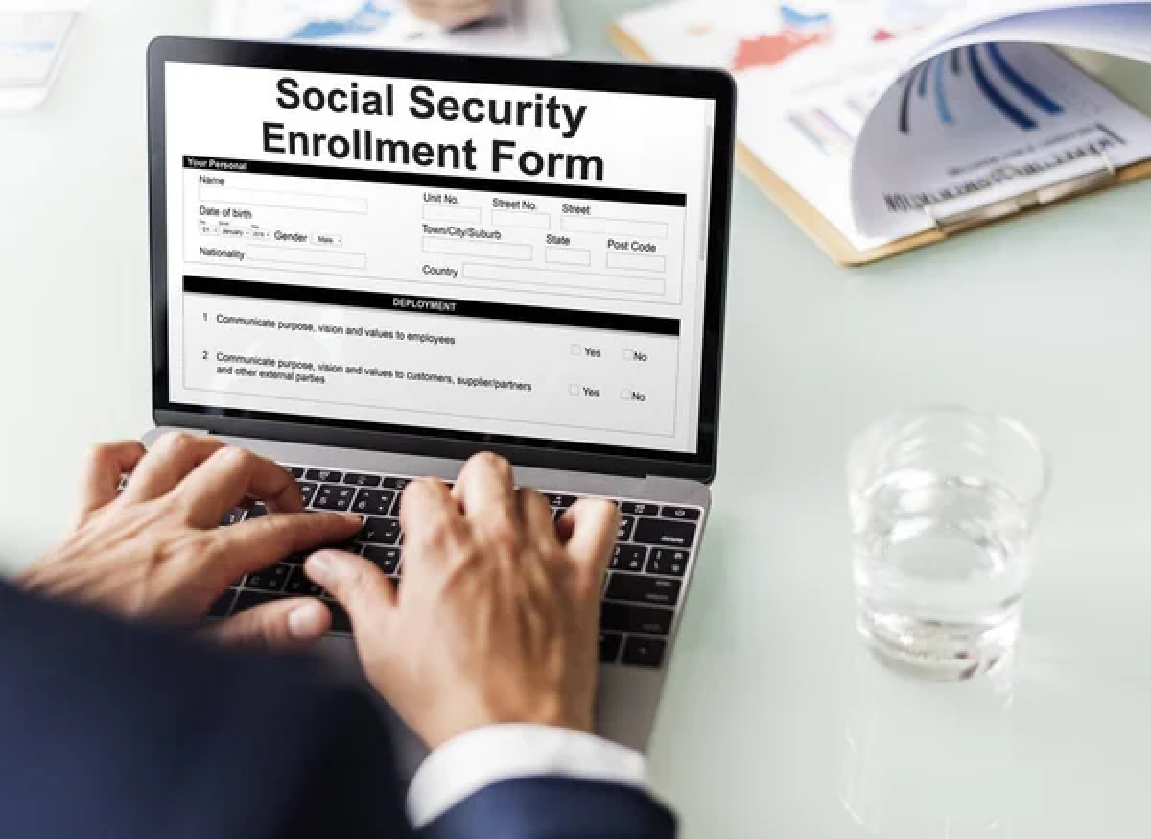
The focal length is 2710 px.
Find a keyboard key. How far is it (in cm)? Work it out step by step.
Location: (643, 590)
Edges: (609, 586), (678, 592)
Span in pixels = √((678 - 609)² + (592 - 586)²) = 69 px
Actual span ≈ 3.2 cm
Depth = focal length · actual span / span in pixels = 2710 · 3.2 / 69 = 125.7 cm
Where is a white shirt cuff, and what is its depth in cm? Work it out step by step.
Location: (515, 763)
Edges: (413, 778), (641, 755)
Span in pixels = √((641 - 413)² + (778 - 755)²) = 229 px
Actual span ≈ 9.1 cm
Depth = focal length · actual span / span in pixels = 2710 · 9.1 / 229 = 107.7 cm
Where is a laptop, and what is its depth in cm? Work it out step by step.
Location: (451, 298)
Edges: (152, 85), (710, 477)
Span in pixels = √((710 - 152)² + (477 - 85)²) = 682 px
Actual span ≈ 32.5 cm
Depth = focal length · actual span / span in pixels = 2710 · 32.5 / 682 = 129.1 cm
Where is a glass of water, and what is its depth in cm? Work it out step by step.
Location: (944, 536)
Edges: (935, 676), (952, 407)
Span in pixels = √((952 - 935)² + (676 - 407)²) = 270 px
Actual span ≈ 12.5 cm
Depth = focal length · actual span / span in pixels = 2710 · 12.5 / 270 = 125.5 cm
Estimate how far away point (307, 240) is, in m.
1.31
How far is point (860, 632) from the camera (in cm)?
123.4
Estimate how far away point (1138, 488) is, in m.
1.30
